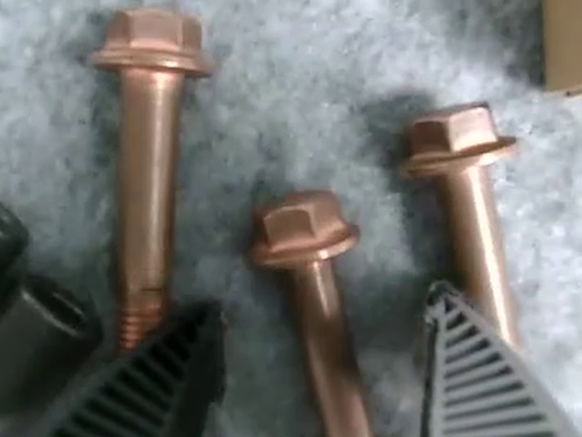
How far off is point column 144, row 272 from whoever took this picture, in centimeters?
~11.5 cm
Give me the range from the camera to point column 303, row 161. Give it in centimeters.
~12.4 cm
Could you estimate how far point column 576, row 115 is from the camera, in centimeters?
~13.3 cm
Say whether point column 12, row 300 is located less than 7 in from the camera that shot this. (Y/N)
Y
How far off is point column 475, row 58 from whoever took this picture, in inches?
~5.1 in
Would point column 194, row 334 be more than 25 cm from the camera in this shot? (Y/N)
N
